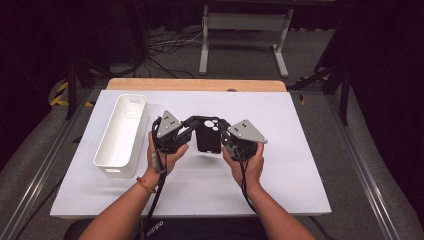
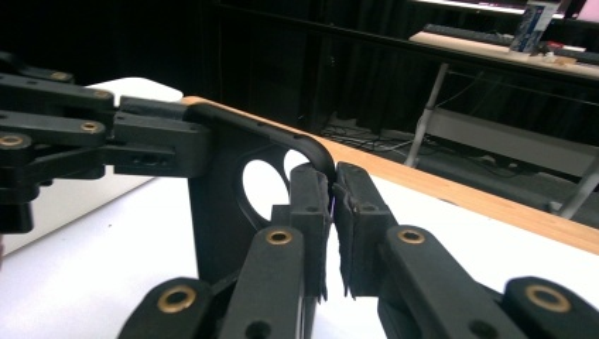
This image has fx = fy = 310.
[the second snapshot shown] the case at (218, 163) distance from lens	14.0 cm
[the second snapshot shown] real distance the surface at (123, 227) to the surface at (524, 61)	114.6 cm
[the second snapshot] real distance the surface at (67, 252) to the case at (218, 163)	23.4 cm
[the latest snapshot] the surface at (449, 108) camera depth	177.7 cm
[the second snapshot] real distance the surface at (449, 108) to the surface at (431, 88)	22.4 cm
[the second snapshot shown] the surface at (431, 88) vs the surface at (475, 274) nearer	the surface at (475, 274)
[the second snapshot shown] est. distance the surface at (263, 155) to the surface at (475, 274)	28.8 cm
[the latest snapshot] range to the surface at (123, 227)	30.7 cm
